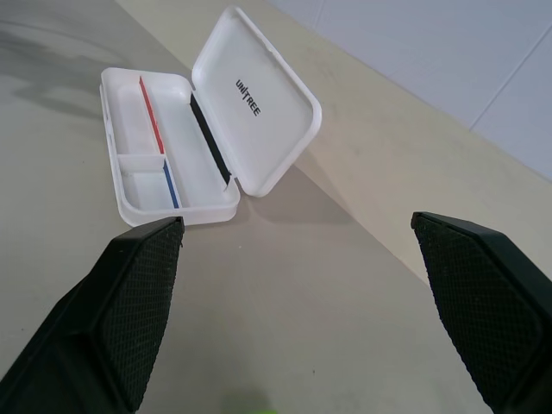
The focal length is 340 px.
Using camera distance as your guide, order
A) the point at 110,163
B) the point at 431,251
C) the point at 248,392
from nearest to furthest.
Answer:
the point at 431,251 < the point at 248,392 < the point at 110,163

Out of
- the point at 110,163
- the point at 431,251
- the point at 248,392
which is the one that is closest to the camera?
the point at 431,251

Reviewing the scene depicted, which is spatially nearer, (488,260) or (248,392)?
(488,260)

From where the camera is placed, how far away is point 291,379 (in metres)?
0.196

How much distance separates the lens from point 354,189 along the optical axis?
1.177 feet

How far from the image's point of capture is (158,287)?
8.1 cm

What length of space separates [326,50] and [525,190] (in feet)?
1.477

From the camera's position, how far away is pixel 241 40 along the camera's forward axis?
317 millimetres

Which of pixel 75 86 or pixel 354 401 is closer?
pixel 354 401

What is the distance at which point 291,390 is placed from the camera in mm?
192

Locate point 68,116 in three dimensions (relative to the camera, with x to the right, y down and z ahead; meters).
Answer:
(-0.190, -0.084, 0.314)

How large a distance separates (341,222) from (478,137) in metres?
0.427

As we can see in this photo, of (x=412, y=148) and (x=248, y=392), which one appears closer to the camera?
(x=248, y=392)

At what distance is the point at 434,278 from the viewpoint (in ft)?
0.295

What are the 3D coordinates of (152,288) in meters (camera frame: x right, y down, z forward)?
(-0.027, 0.019, 0.077)

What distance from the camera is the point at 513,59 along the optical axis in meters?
0.531

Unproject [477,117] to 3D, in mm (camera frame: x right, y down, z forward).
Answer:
(361, -156, 593)

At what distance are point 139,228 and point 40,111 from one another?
0.297 meters

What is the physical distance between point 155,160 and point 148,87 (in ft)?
0.428

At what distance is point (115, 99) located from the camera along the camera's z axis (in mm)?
347

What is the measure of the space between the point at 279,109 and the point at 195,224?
117 mm

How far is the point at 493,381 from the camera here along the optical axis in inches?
2.61

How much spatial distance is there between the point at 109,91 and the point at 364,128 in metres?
0.324
